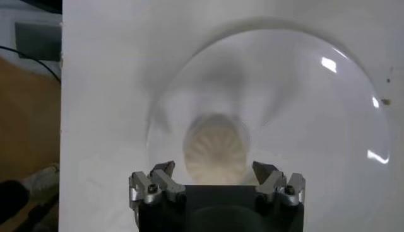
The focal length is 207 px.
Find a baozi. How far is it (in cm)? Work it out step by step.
Position in the image: (216, 146)
Endpoints: (184, 149), (245, 149)
Size in the image = 245 - 184 = 61 px
Real size ≈ 8.5 cm
Depth = focal length · real size / size in the image = 207 · 8.5 / 61 = 28.8 cm
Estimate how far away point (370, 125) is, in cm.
27.7
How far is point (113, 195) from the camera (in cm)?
28.8
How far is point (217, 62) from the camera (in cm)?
26.5
